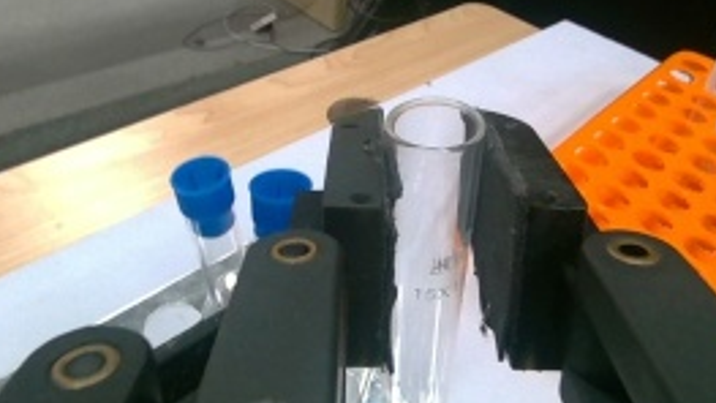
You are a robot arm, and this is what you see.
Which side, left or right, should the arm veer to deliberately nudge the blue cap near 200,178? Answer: left
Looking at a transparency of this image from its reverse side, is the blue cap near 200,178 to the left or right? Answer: right
